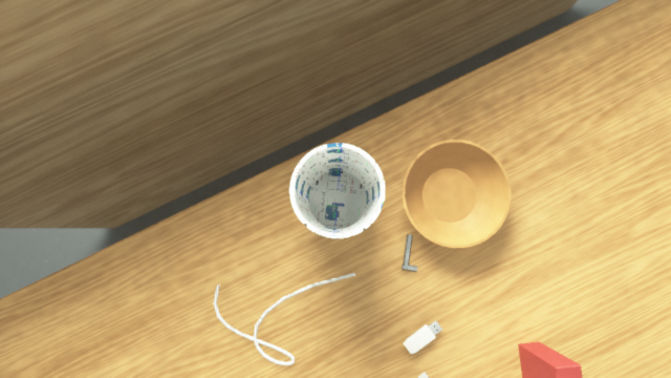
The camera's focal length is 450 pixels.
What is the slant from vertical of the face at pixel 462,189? 90°
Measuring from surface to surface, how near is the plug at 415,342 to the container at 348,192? 144 millimeters
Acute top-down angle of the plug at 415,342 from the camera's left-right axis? 36°
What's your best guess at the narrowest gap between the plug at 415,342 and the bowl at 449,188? 94 millimeters
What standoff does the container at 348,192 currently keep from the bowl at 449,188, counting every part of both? 33 millimeters
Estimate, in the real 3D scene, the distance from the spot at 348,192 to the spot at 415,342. 194 millimeters
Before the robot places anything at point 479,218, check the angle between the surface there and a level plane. 45°
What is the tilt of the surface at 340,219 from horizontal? 0°
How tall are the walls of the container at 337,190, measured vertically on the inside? 138 millimeters
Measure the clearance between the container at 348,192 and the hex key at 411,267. 55 millimeters
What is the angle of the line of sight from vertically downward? 5°
